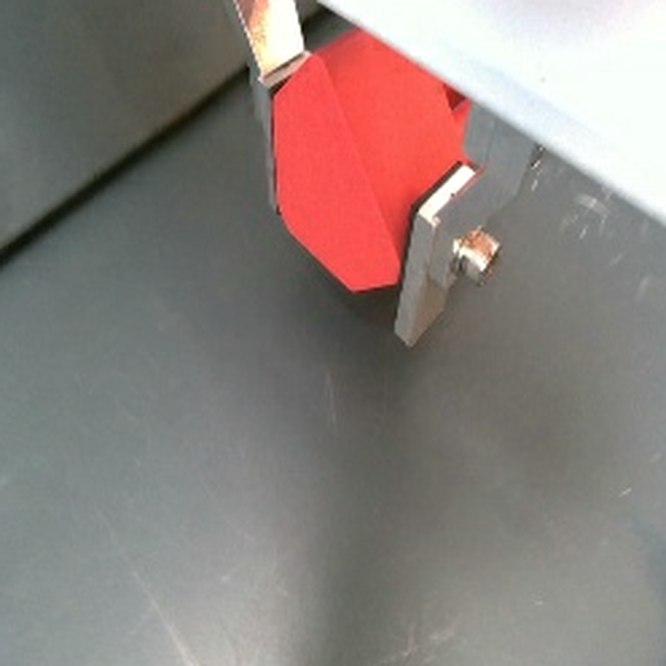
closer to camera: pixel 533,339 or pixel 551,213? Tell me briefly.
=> Of pixel 533,339 and pixel 551,213, the camera is closer to pixel 533,339.
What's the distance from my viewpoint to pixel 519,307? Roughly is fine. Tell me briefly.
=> Pixel 519,307 has a depth from the camera of 0.17 m.
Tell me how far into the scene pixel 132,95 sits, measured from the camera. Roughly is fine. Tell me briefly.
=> Along the camera's viewing axis, pixel 132,95 is 0.20 m out.
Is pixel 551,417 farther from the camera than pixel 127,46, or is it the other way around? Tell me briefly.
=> Of pixel 551,417 and pixel 127,46, the camera is farther from pixel 127,46.
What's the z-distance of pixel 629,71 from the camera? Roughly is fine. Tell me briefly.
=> From where the picture was taken, pixel 629,71 is about 0.06 m away.
